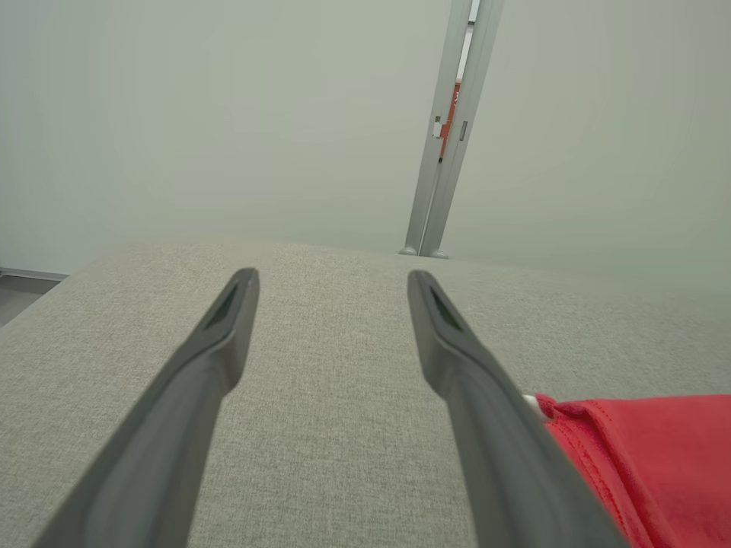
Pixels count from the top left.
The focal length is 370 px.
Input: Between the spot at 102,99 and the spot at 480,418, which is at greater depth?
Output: The spot at 102,99
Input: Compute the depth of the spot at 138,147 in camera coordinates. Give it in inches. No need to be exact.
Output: About 27 inches
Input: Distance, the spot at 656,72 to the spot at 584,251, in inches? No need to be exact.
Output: About 13 inches
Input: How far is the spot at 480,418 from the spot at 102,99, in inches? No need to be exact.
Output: About 34 inches
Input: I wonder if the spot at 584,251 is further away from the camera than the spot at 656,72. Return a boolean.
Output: True
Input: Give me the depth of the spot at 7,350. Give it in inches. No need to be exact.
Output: About 10 inches
